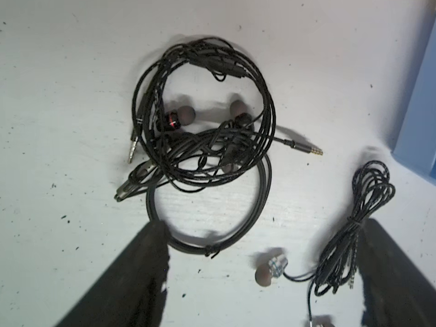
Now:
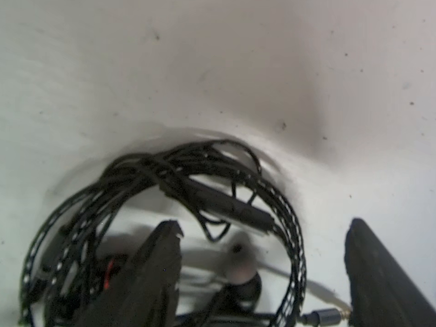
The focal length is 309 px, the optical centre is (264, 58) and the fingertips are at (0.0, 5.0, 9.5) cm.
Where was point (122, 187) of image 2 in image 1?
[172, 58]
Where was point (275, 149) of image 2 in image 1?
[240, 42]
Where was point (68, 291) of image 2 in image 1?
[151, 130]
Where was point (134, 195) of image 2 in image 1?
[176, 68]
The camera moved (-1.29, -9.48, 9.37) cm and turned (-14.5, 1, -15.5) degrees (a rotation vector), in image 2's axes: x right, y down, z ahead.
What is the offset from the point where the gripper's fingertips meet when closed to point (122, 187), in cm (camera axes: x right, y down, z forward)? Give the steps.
Match in image 1: (172, 58)
Lens distortion: small
With the camera's turn undone = (172, 58) rotated by (14.5, -1, 15.5) degrees = (176, -48)
Parallax in y = -48 - 187 = -235 px
Pixels from centre = -48 - 58 = -106 px
Depth = (focal length * move down - pixels from centre * move ahead) / parallax = (309 * (-9.48) - (-106) * 9.37) / (-235) = (-2929.32 - (-993.22)) / (-235) = -1936.1 / (-235) = 8.2 cm
Right of the camera ~ -3.8 cm
Down from the camera ~ 3.2 cm
Offset = (right, down, depth) - fingertips = (-3.8, 3.2, 8.2) - (0.0, 5.0, 9.5) = (-3.8, -1.8, -1.3) cm
Would the fingertips close on that exact spot? no
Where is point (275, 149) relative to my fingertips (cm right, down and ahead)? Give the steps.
Match in image 1: (240, 42)
Lens distortion: small
With the camera's turn undone = (240, 42) rotated by (14.5, -1, 15.5) degrees = (250, -45)
Parallax in y = -45 - 149 = -194 px
Pixels from centre = -45 - 58 = -103 px
Depth = (focal length * move down - pixels from centre * move ahead) / parallax = (309 * (-9.48) - (-103) * 9.37) / (-194) = (-2929.32 - (-965.11)) / (-194) = -1964.21 / (-194) = 10.1 cm
Right of the camera ~ 0.4 cm
Down from the camera ~ 2.8 cm
Offset = (right, down, depth) - fingertips = (0.4, 2.8, 10.1) - (0.0, 5.0, 9.5) = (0.4, -2.2, 0.6) cm
Would the fingertips close on that exact spot? no
